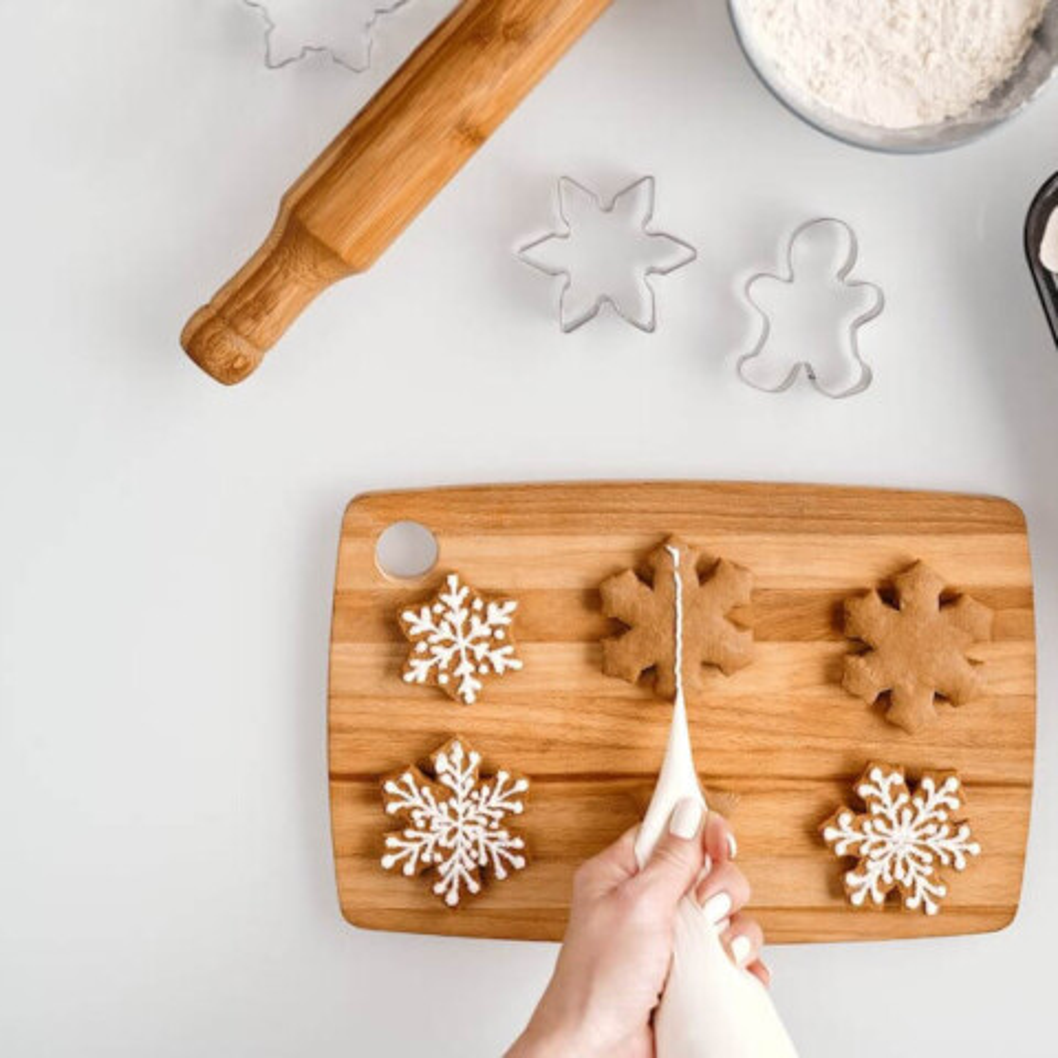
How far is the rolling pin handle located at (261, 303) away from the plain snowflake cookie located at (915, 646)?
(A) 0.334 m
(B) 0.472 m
(A) 0.334 m
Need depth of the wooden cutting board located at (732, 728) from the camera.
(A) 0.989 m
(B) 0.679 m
(A) 0.989 m
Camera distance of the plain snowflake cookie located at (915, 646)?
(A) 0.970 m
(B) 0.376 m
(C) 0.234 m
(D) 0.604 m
(A) 0.970 m
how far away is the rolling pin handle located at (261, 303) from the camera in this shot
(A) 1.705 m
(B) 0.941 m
(B) 0.941 m
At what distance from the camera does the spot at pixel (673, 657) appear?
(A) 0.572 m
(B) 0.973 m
(B) 0.973 m
